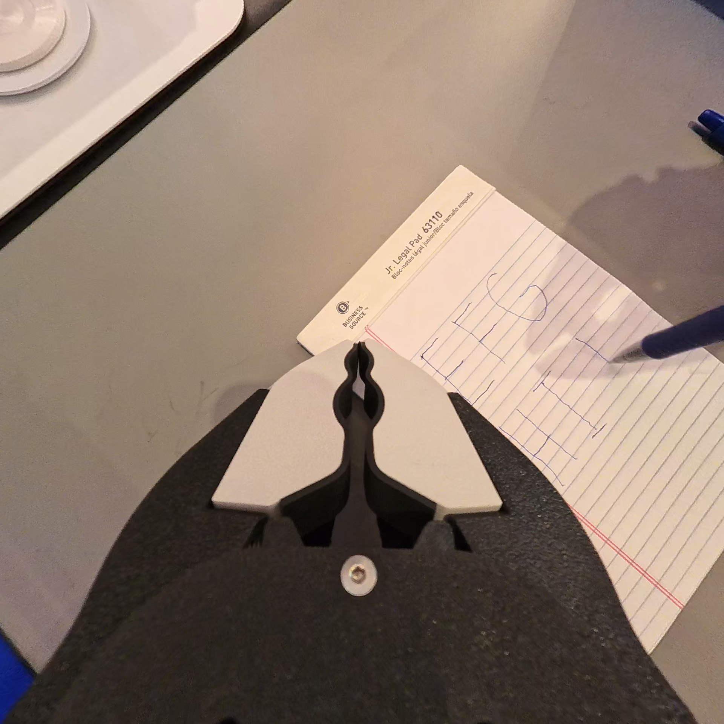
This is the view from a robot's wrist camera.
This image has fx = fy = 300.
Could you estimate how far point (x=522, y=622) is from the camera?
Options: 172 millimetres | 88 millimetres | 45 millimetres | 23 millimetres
45 millimetres
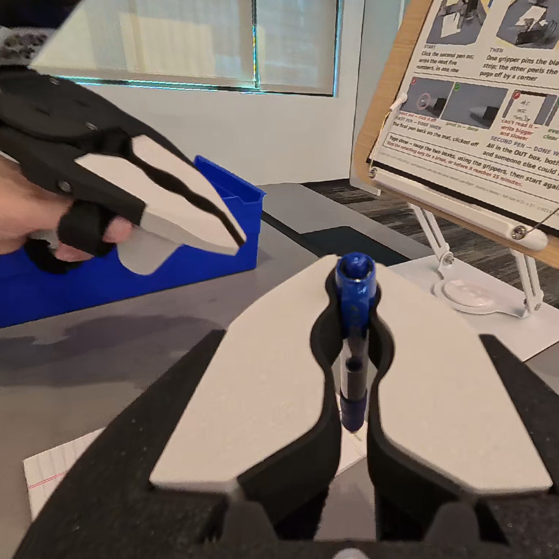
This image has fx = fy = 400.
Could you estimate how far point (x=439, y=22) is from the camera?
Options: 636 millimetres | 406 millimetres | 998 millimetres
406 millimetres
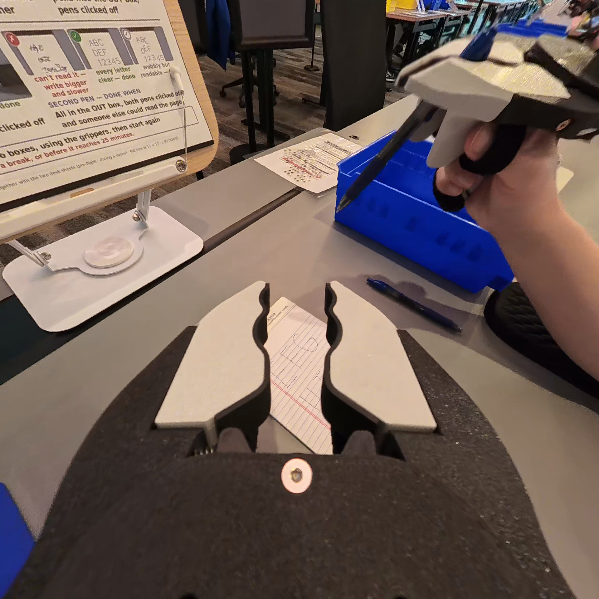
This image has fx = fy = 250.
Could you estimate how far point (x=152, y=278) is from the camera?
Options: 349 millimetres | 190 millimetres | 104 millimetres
349 millimetres
